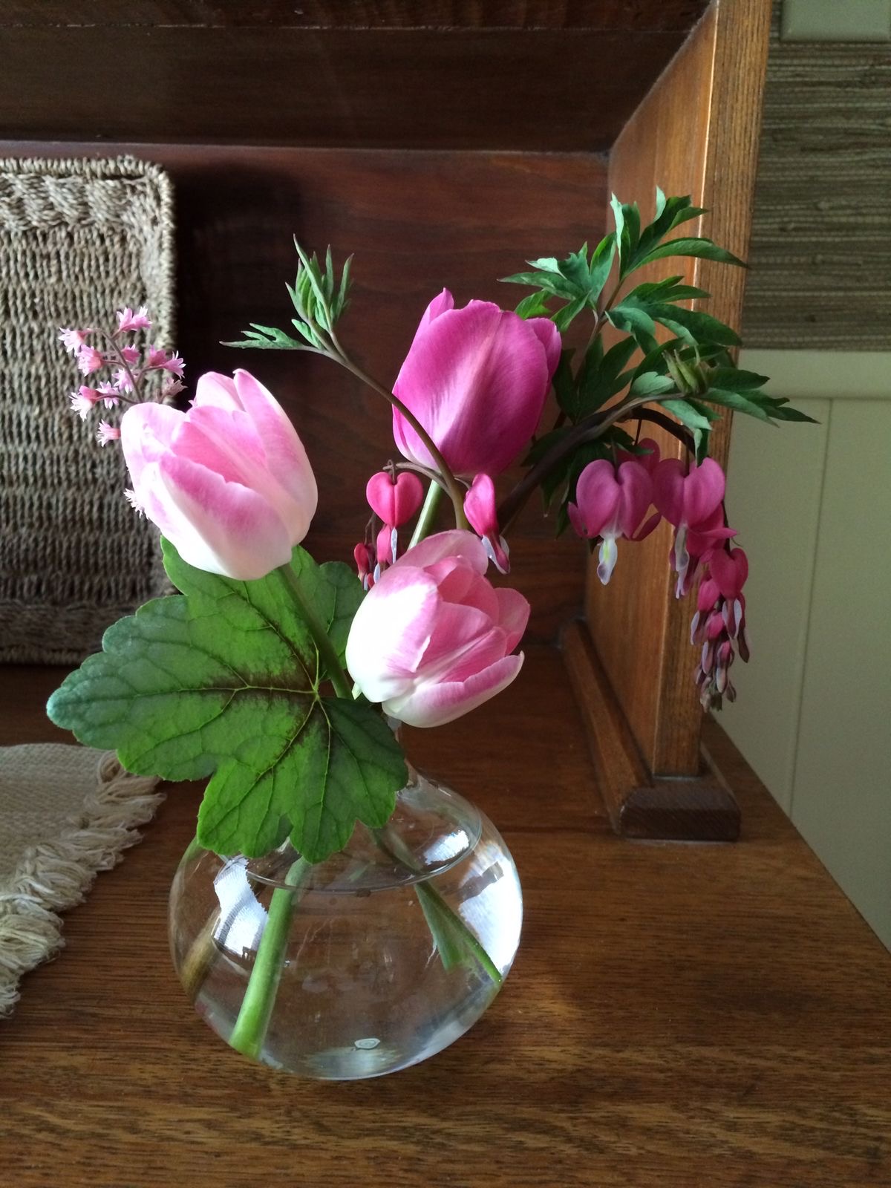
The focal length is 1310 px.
will need to grip the pink tulip @ (221,477), how wide is it
Reply in plain English.
Answer: 5.3 cm wide.
will need to grip the green leaf @ (240,710), how wide is it
Reply in plain English.
Answer: 9.5 cm wide.
will need to grip the flower bouquet, how wide is it
Reply in plain English.
Answer: 20.9 cm wide.
Please identify which of the pink tulip @ (221,477) and the round glass vase @ (353,940) is nearest the camera. Reply in plain English.
Answer: Going with the pink tulip.
Say the depth of the flower bouquet. Reply in plain English.
Answer: 35.5 cm.
